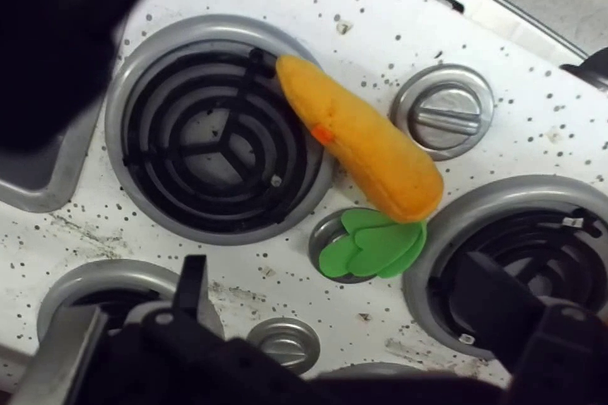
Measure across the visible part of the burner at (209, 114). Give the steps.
Actual size ≈ 12.5 cm
Edges: (186, 20), (242, 243)
Size in pixels = sqrt((242 - 186)^2 + (243 - 20)^2) = 230 px
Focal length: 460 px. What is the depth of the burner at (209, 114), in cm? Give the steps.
Distance from the camera = focal length * actual size / size in pixels = 460 * 12.5 / 230 = 25.0 cm
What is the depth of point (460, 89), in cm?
22.9
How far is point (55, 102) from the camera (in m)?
0.254
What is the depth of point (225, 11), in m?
0.230
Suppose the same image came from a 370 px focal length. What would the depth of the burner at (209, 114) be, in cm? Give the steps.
Distance from the camera = focal length * actual size / size in pixels = 370 * 12.5 / 230 = 20.1 cm
